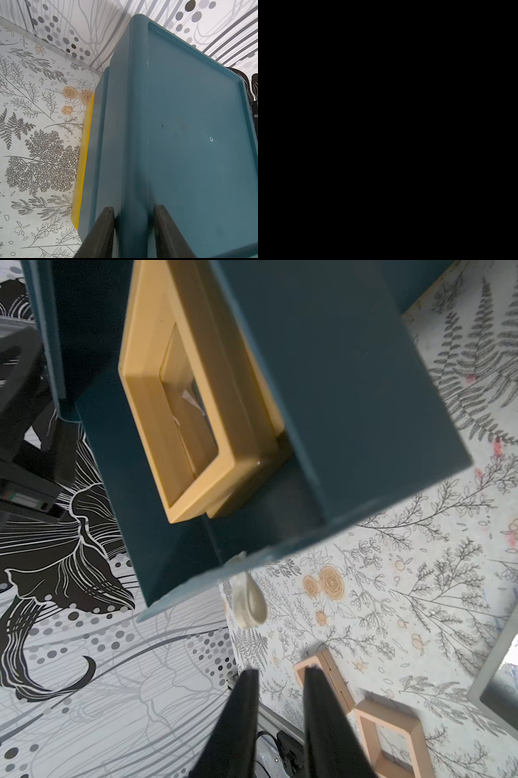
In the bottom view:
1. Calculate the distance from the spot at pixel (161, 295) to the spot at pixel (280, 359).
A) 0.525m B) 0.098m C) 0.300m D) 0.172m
B
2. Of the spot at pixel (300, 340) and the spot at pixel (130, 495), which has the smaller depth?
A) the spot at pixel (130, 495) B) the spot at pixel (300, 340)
B
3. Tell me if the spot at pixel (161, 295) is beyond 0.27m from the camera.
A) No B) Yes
A
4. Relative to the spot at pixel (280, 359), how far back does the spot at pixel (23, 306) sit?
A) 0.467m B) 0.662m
A
